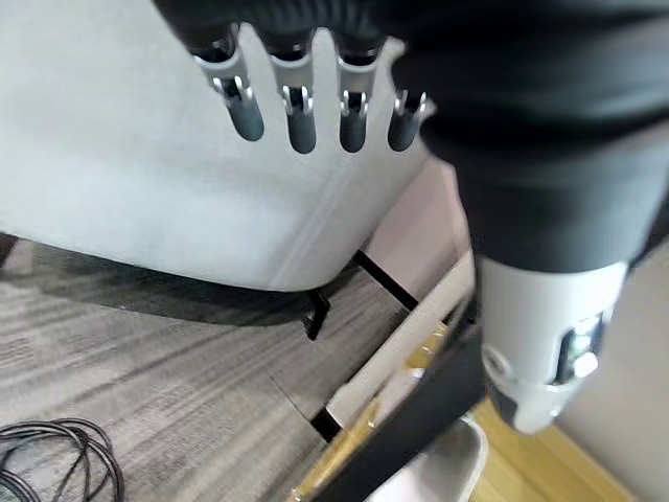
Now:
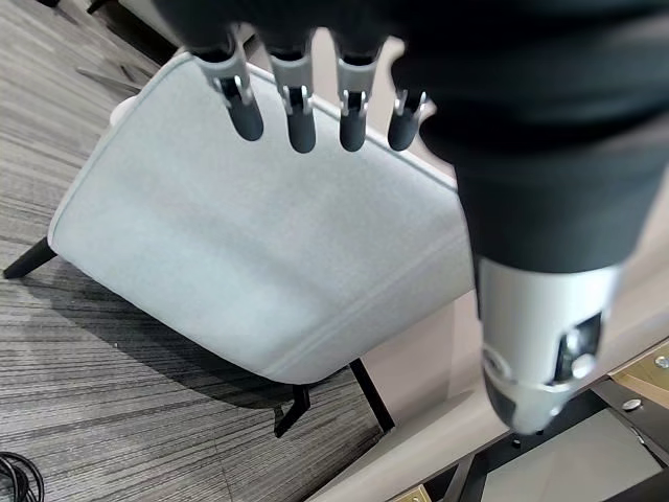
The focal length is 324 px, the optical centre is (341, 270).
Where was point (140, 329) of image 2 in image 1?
[141, 289]
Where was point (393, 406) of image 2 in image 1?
[412, 287]
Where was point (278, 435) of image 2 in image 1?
[312, 338]
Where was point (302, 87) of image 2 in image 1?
on the gripper
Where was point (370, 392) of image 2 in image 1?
[387, 282]
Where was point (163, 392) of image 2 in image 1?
[189, 333]
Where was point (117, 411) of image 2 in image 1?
[151, 359]
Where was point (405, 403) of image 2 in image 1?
[422, 280]
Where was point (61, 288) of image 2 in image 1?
[42, 273]
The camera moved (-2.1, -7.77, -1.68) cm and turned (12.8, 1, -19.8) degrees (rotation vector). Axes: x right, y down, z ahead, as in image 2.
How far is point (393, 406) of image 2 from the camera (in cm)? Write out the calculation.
Same point in image 1: (412, 287)
Lens distortion: small
Corrected for the turn = (412, 287) rotated by (-12.8, -1, 19.8) degrees = (386, 384)
Parallax in y = 384 - 406 = -22 px
Pixels from centre = 384 - 270 = 114 px
Depth = (focal length × move down - pixels from centre × move ahead) / parallax = (324 × (-7.77) - 114 × (-1.68)) / (-22) = (-2517.48 - (-191.52)) / (-22) = -2325.96 / (-22) = 105.7 cm
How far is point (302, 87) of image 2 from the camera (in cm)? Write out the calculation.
Same point in image 1: it moves with the camera, so can't triangulate
Depth ≈ 13.2 cm
